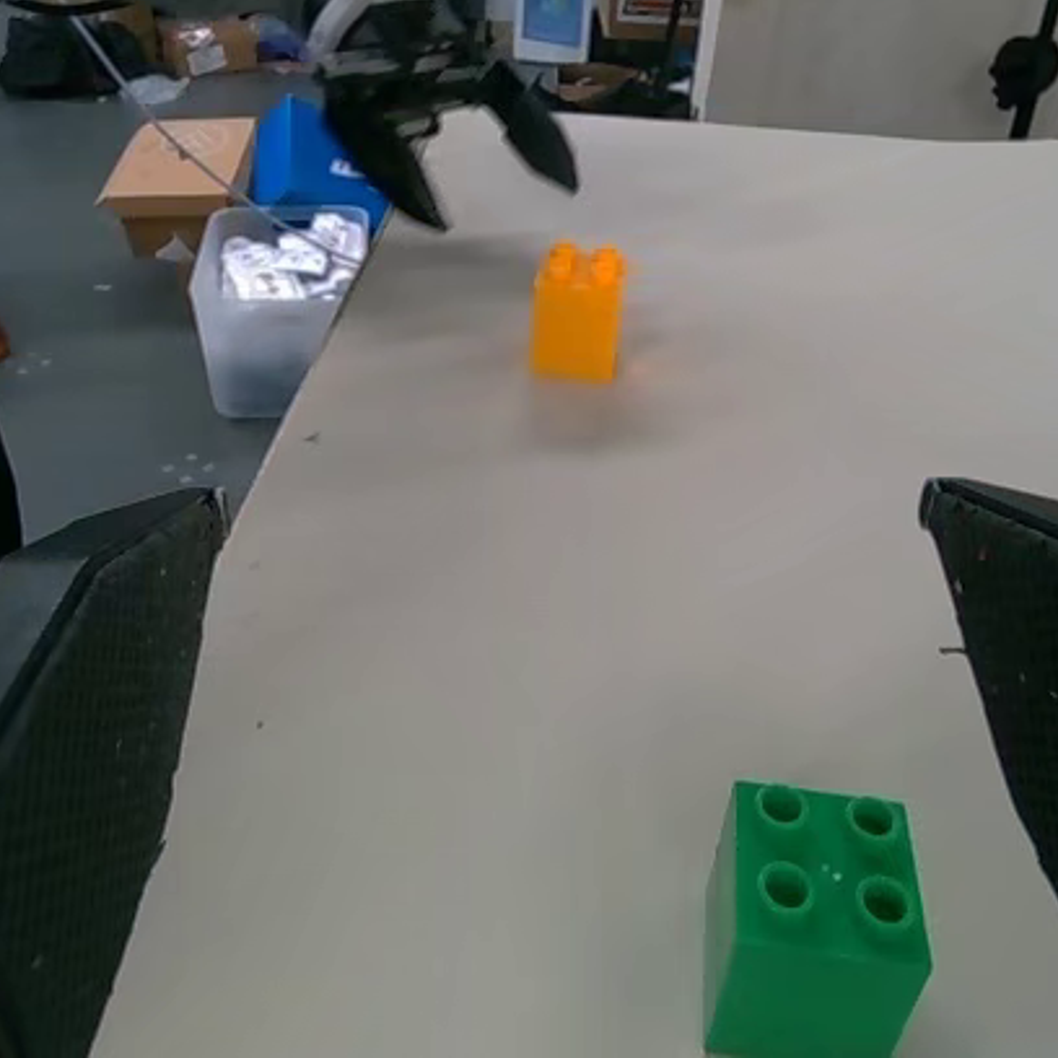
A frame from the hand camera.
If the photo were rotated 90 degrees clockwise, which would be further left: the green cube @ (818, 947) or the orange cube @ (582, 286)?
the green cube
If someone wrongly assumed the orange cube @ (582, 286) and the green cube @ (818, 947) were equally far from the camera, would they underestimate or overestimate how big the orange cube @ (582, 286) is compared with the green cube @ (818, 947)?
underestimate
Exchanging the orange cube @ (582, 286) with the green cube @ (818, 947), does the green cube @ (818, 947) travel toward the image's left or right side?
left
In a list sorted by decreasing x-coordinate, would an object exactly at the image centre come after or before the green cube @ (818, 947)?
after
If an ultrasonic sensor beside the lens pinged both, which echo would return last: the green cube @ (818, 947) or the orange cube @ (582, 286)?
the orange cube
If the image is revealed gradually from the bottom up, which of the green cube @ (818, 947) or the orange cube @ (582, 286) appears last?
the orange cube
